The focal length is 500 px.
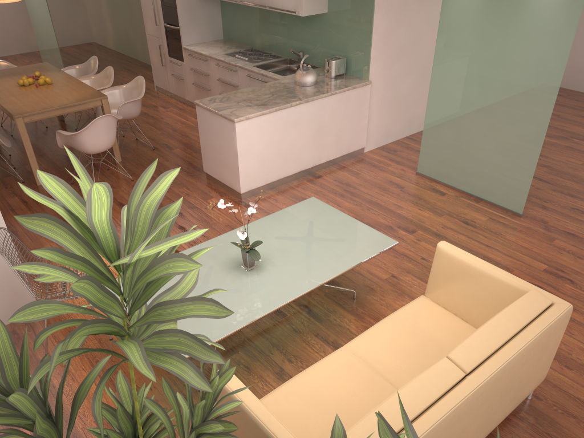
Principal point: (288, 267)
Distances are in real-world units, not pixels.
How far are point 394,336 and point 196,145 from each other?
14.8 ft

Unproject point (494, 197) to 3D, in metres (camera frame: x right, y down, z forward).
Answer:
(2.13, -0.73, 5.20)

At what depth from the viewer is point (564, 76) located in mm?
8377

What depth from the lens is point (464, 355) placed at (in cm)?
239

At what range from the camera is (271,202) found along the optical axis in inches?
211

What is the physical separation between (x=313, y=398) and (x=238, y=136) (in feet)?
10.2

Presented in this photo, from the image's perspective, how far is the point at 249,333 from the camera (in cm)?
373

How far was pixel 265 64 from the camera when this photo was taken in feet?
21.4

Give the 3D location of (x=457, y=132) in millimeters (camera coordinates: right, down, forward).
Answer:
(1760, -1410, 5247)

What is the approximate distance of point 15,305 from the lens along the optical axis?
12.5ft

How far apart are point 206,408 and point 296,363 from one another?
187 cm

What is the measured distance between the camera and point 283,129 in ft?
17.4

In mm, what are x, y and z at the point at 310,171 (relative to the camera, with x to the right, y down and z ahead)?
(261, -1131, 5899)

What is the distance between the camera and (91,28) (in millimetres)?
11632

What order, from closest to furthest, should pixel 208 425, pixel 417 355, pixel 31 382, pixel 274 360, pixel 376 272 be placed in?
1. pixel 31 382
2. pixel 208 425
3. pixel 417 355
4. pixel 274 360
5. pixel 376 272

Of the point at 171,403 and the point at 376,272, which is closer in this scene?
the point at 171,403

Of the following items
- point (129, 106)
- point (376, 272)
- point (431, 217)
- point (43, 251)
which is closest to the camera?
point (43, 251)

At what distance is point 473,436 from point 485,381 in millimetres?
442

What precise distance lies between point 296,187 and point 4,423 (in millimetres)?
4445

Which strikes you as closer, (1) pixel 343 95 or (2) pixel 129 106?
(1) pixel 343 95

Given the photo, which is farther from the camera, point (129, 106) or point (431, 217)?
point (129, 106)

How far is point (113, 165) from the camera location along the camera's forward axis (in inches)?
226

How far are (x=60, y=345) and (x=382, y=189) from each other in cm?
467
